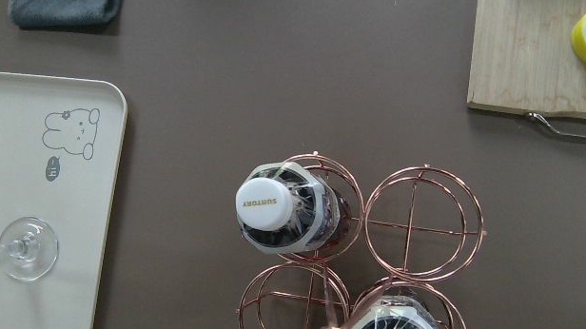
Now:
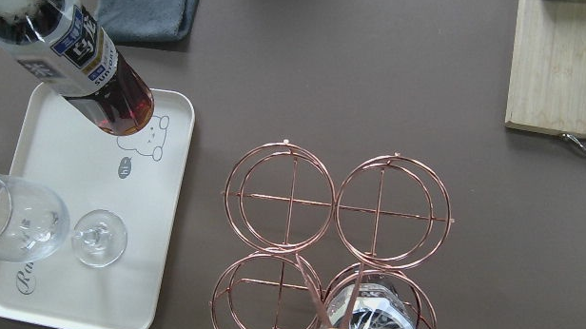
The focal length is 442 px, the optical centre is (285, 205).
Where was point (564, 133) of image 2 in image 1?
[530, 112]
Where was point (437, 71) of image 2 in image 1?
[392, 48]
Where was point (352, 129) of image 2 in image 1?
[302, 116]
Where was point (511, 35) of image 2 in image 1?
[472, 5]
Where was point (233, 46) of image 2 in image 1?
[168, 26]
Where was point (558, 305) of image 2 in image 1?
[527, 299]
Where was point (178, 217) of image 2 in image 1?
[114, 221]
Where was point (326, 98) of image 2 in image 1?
[273, 82]
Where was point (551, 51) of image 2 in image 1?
[515, 22]
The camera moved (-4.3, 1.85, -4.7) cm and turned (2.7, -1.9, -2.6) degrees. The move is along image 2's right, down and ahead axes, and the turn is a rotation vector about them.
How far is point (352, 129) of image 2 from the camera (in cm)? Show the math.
In image 1: (302, 116)
Lens distortion: small
Corrected for the turn = (302, 116) rotated by (-2.7, 1.9, 2.6) degrees = (320, 139)
Disparity in x = 320 - 352 = -32 px
Pixels from centre = 320 - 285 = 35 px
Depth = (focal length * move right - pixels from centre * move ahead) / disparity = (442 * (-4.3) - 35 * (-4.7)) / (-32) = (-1900.6 - (-164.5)) / (-32) = -1736.1 / (-32) = 54.3 cm
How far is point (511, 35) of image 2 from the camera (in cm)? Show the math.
In image 1: (472, 5)
Lens distortion: small
Corrected for the turn = (472, 5) rotated by (-2.7, 1.9, 2.6) degrees = (494, 36)
Disparity in x = 494 - 511 = -17 px
Pixels from centre = 494 - 285 = 209 px
Depth = (focal length * move right - pixels from centre * move ahead) / disparity = (442 * (-4.3) - 209 * (-4.7)) / (-17) = (-1900.6 - (-982.3)) / (-17) = -918.3 / (-17) = 54.0 cm
